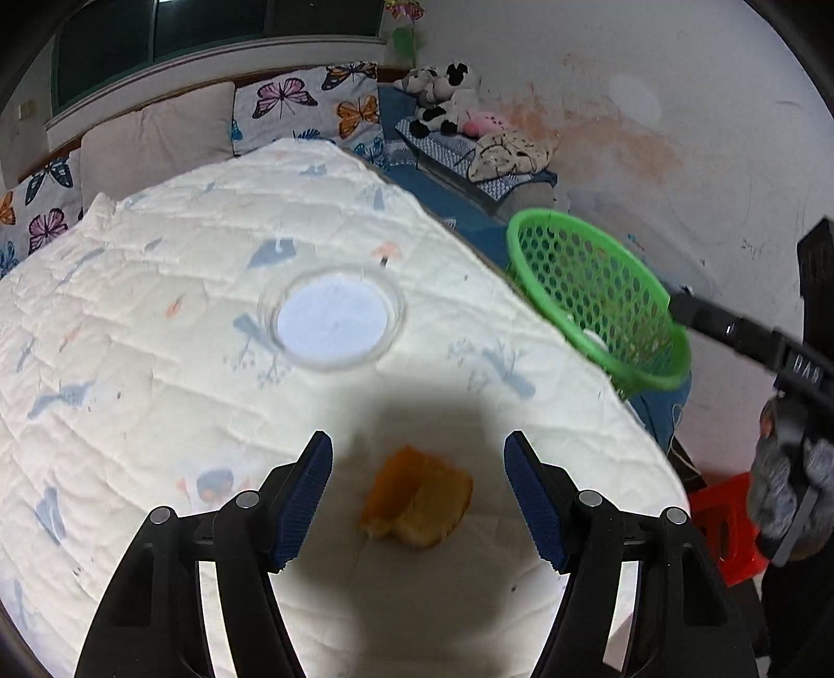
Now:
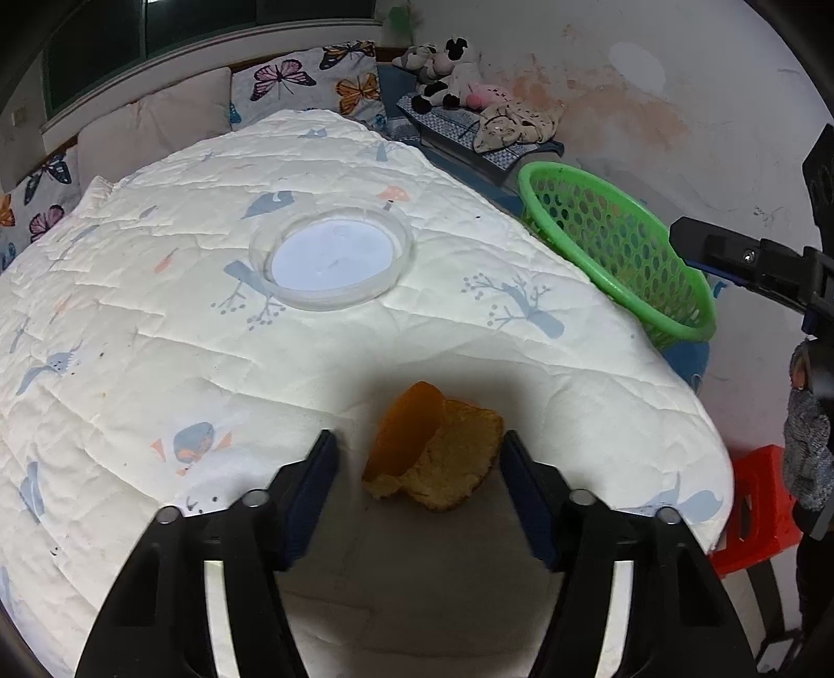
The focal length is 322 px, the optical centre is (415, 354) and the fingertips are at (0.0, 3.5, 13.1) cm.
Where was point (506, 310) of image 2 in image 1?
[485, 374]
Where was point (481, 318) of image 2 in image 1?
[462, 382]
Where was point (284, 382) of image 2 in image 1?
[293, 436]
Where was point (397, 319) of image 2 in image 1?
[389, 383]
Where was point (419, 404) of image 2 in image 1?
[405, 465]
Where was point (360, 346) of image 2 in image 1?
[358, 407]
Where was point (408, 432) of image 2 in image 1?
[397, 489]
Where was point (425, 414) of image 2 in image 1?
[410, 473]
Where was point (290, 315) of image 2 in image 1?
[296, 376]
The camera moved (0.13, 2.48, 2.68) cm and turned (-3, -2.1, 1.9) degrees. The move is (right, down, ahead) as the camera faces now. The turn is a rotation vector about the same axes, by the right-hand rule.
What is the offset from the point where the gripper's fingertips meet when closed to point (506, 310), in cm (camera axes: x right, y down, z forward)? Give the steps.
Same point in image 1: (485, 374)
Lens distortion: small
Corrected for the turn = (485, 374) rotated by (3, 2.1, -1.9) degrees = (498, 355)
Shift in y = 355 − 310 = 45 px
Pixels from centre = 355 − 354 = 1 px
Depth = (focal length × move down − pixels from centre × move ahead) ÷ shift = (322 × 2.48 − 1 × 2.68) ÷ 45 = (798.56 − 2.68) ÷ 45 = 795.88 ÷ 45 = 17.7 cm
Right of the camera ≈ 5.2 cm
Down from the camera ≈ -2.5 cm
From the fingertips = (right, down, depth) − fingertips = (5.2, -2.5, 17.7) − (0.0, 3.5, 13.1) = (5.2, -6.0, 4.6) cm
Between the fingers? no
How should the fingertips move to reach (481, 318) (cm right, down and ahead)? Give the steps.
Same point in image 1: (462, 382)
Lens distortion: small
Corrected for the turn = (462, 382) rotated by (3, 2.1, -1.9) degrees = (475, 363)
Shift in y = 363 − 318 = 45 px
Pixels from centre = 363 − 354 = 9 px
Depth = (focal length × move down − pixels from centre × move ahead) ÷ shift = (322 × 2.48 − 9 × 2.68) ÷ 45 = (798.56 − 24.12) ÷ 45 = 774.44 ÷ 45 = 17.2 cm
Right of the camera = (x − centre x) × depth ÷ focal length = (481 − 415) × 17.2 ÷ 322 = 3.5 cm
Down from the camera = (y − centre y) × depth ÷ focal length = (318 − 354) × 17.2 ÷ 322 = -1.9 cm
From the fingertips = (right, down, depth) − fingertips = (3.5, -1.9, 17.2) − (0.0, 3.5, 13.1) = (3.5, -5.4, 4.1) cm
Between the fingers? no
